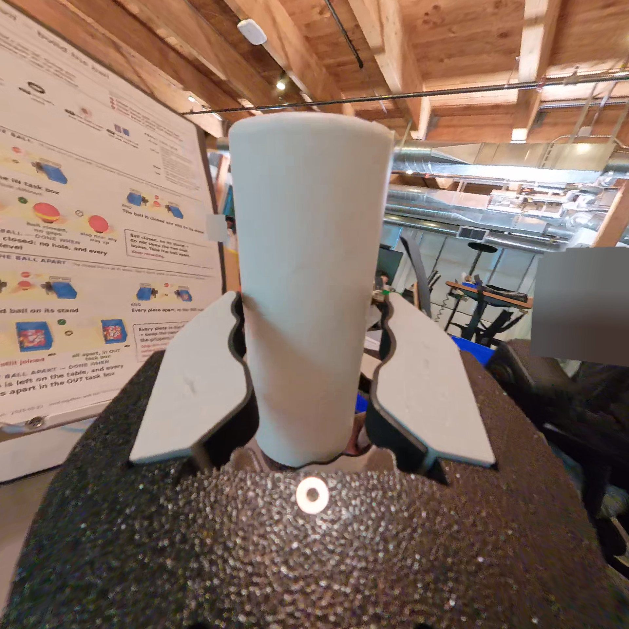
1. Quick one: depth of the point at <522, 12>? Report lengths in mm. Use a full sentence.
The camera is separated from the point at <522, 12> by 2227 mm.
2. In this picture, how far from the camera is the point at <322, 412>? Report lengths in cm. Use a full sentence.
The point at <322, 412> lies at roughly 14.5 cm from the camera.
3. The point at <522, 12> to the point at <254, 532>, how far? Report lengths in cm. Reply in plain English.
Straight-line distance, the point at <522, 12> to the point at <254, 532>: 381.6 cm.
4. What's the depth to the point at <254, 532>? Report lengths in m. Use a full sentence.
In this image, the depth of the point at <254, 532> is roughly 0.044 m.
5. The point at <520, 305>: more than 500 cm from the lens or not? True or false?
False
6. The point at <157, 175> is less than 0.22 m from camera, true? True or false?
False
